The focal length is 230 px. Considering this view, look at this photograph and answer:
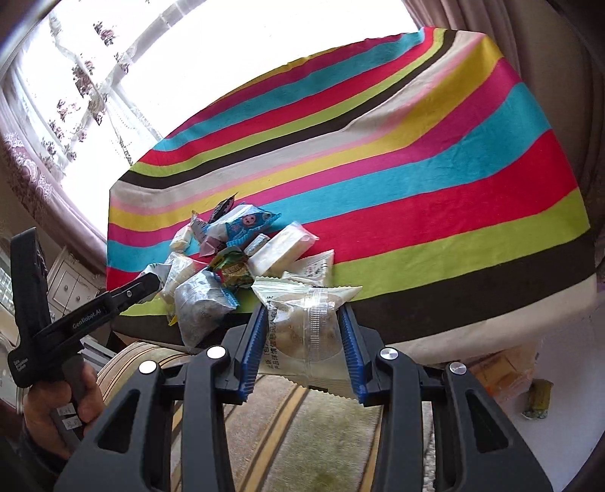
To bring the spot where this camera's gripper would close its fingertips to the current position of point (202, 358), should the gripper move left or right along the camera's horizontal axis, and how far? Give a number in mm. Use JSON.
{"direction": "left", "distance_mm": 37}

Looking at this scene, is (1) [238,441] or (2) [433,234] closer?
(1) [238,441]

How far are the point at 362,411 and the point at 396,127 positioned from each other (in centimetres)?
36.7

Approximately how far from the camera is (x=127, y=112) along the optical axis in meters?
0.589

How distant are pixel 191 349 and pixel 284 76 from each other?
0.619 m

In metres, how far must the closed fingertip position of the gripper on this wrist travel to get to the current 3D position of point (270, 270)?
0.114

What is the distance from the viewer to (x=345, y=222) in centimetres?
25.7

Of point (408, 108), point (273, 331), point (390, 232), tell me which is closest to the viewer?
point (273, 331)

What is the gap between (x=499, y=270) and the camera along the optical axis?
0.480ft

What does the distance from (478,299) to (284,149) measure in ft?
1.386

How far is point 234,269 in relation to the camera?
25.5 cm

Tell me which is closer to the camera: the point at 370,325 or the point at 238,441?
the point at 238,441

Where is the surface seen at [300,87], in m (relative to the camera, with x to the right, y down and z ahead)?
(-0.009, -0.407, 0.474)

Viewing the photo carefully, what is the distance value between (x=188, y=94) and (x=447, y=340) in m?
0.869

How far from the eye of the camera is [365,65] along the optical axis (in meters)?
0.396

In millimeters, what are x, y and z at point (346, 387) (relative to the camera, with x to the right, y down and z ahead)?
(23, 71, 106)

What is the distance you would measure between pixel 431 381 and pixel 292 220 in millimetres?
257

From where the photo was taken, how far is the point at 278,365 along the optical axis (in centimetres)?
10.3

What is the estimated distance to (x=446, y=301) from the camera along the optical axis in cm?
15.8

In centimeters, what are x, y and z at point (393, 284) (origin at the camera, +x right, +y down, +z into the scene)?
(7.7, 2.8, 18.8)

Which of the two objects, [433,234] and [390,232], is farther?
[390,232]

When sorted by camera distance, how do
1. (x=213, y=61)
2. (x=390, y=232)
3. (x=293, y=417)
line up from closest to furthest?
(x=293, y=417) < (x=390, y=232) < (x=213, y=61)

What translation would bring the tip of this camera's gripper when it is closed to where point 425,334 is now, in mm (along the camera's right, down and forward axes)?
(91, 26, 22)

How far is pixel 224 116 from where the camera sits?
0.547 m

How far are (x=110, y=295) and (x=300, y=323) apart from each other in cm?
14.3

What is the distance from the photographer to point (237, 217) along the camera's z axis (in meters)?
0.282

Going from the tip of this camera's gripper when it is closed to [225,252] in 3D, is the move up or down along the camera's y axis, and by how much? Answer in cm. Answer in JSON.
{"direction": "up", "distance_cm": 3.5}
